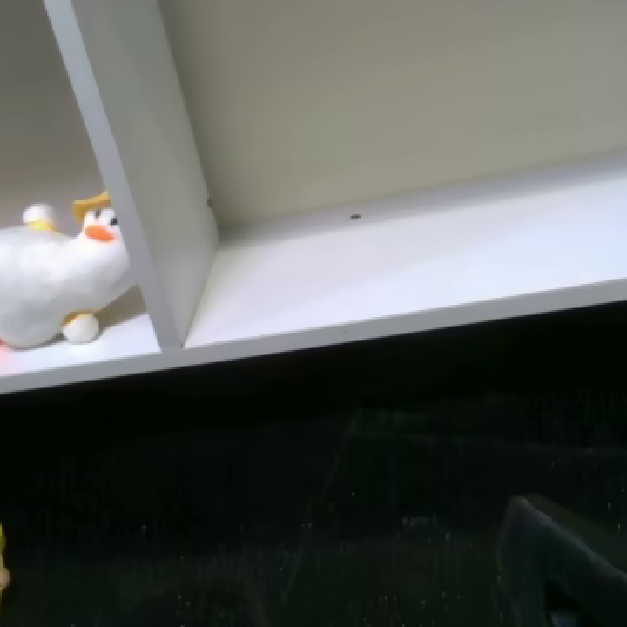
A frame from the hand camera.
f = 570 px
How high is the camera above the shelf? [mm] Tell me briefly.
The camera is 154 mm above the shelf.

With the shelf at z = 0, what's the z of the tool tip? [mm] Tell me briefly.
To bring its tips level with the shelf, the hand must descend 82 mm.

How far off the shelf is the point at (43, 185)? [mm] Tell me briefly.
Relative to the shelf, the height of the point at (43, 185) is 76 mm.

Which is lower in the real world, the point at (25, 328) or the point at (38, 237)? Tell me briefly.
The one that's lower is the point at (25, 328).

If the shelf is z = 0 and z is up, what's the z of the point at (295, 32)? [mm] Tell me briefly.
The point at (295, 32) is 138 mm above the shelf.

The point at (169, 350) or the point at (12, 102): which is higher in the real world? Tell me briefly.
The one that's higher is the point at (12, 102).

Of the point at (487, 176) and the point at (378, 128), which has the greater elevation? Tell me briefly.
The one that's higher is the point at (378, 128).

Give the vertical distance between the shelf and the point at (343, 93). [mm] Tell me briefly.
The point at (343, 93) is 88 mm above the shelf.

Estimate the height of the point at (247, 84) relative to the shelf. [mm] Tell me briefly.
The point at (247, 84) is 110 mm above the shelf.

